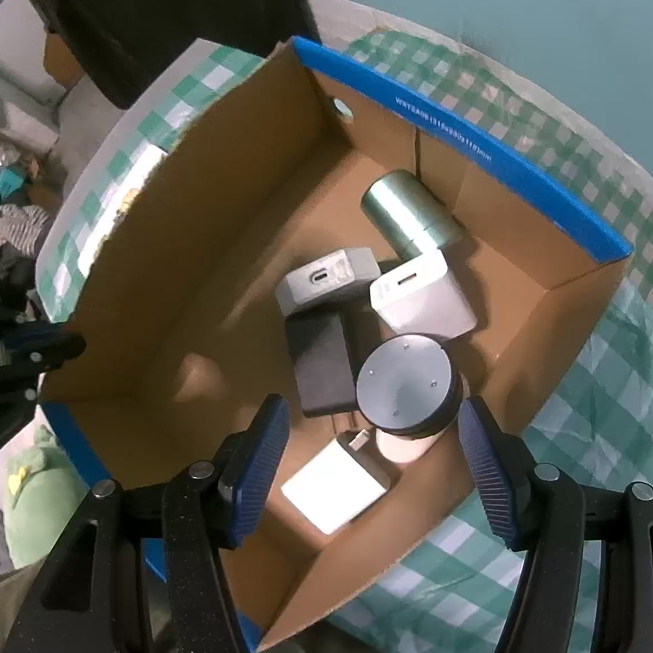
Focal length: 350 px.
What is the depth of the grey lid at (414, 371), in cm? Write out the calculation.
Real span: about 5.8 cm
Endpoints: (395, 435), (426, 337)
Span in the image = sqrt((426 - 395)^2 + (435 - 337)^2) = 103 px
Distance = focal length * real span / span in the image = 350 * 5.8 / 103 = 19.7 cm
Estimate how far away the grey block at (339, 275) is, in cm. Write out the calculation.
Real span: about 6.6 cm
Endpoints: (277, 299), (376, 262)
Span in the image = sqrt((376 - 277)^2 + (299 - 262)^2) = 106 px
Distance = focal length * real span / span in the image = 350 * 6.6 / 106 = 21.8 cm
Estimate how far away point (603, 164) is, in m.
0.542
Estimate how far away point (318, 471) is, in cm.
21.4
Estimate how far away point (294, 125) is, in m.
0.225
